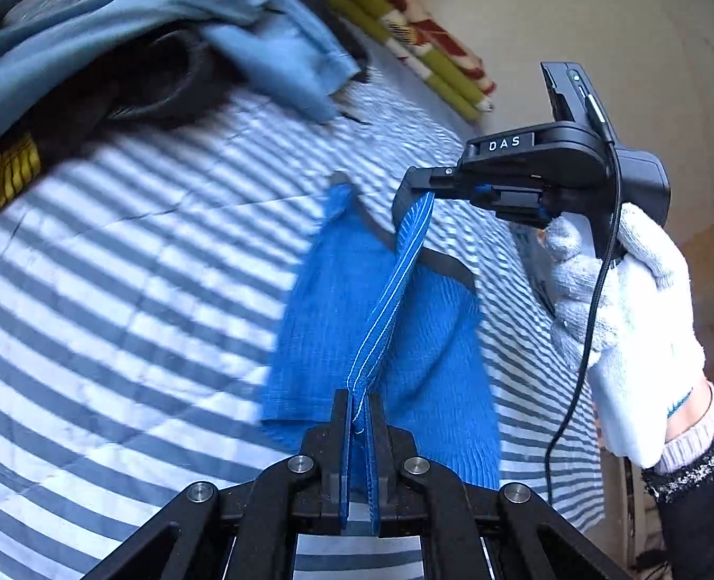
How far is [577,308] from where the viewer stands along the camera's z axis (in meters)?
0.153

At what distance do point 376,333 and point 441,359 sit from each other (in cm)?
11.0

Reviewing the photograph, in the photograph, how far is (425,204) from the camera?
9.46 inches

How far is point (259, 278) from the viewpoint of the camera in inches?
7.75

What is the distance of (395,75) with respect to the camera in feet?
2.842

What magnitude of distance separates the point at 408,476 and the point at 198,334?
0.130 meters

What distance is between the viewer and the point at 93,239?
13.1cm

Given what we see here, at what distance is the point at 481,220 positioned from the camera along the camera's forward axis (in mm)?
564

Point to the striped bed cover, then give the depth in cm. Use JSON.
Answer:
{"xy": [118, 271], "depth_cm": 13.6}

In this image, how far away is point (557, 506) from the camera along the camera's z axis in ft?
1.055

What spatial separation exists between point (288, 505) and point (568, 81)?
0.846 feet

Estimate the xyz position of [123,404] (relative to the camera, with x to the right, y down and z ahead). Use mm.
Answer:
(-105, 49, 112)

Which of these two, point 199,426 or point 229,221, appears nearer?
point 199,426

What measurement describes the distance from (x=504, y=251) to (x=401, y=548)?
0.545 metres

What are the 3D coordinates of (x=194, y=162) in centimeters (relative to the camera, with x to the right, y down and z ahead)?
(-11.5, -9.3, 20.0)

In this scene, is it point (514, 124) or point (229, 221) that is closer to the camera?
point (229, 221)

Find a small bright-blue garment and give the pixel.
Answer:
(356, 334)

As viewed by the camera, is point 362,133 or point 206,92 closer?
point 206,92

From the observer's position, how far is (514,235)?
68.9cm
